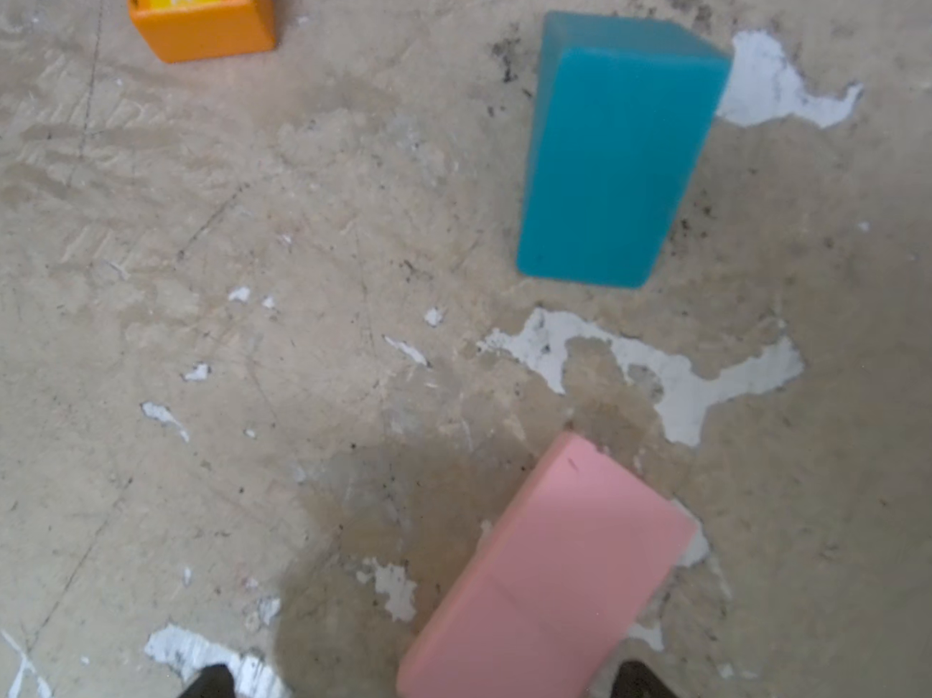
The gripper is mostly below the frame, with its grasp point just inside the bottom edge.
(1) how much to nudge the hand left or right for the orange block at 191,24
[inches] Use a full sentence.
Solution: Laterally, the orange block at 191,24 lies away from the gripper tips by 1.9 in to the left.
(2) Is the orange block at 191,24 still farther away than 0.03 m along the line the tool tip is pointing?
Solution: Yes
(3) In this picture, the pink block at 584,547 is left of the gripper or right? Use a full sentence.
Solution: In this image, the pink block at 584,547 sits on the gripper's right.
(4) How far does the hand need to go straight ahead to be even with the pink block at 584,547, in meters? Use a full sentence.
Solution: The gripper's remaining advance to be level with the pink block at 584,547 is 0.011 m.
